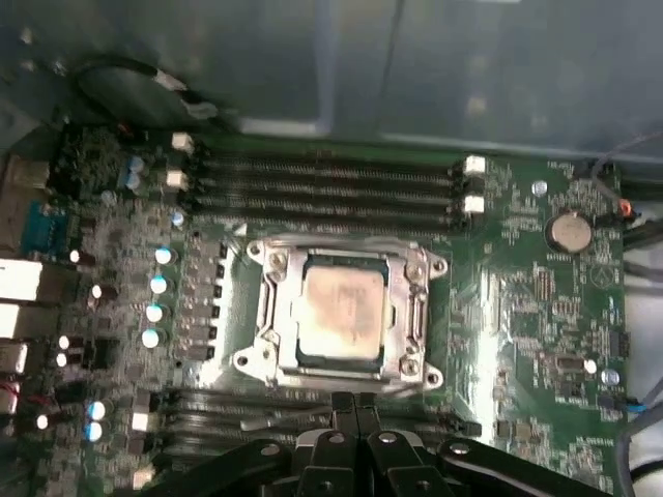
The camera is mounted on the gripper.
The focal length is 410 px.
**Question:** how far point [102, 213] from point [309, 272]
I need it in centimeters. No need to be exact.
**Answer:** 12

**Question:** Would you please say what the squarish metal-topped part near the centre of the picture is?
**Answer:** It is a CPU seated in its socket.

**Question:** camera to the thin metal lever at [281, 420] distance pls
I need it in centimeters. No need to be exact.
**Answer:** 20

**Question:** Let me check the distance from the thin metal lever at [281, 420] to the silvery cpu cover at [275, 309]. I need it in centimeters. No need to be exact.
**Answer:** 5

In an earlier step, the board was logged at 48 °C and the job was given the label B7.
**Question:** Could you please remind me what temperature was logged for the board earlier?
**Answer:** 48 °C

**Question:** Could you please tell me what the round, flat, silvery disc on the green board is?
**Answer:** A coin cell battery

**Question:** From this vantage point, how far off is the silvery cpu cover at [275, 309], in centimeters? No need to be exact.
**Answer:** 20

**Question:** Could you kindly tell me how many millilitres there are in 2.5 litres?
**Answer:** 2,500 millilitres

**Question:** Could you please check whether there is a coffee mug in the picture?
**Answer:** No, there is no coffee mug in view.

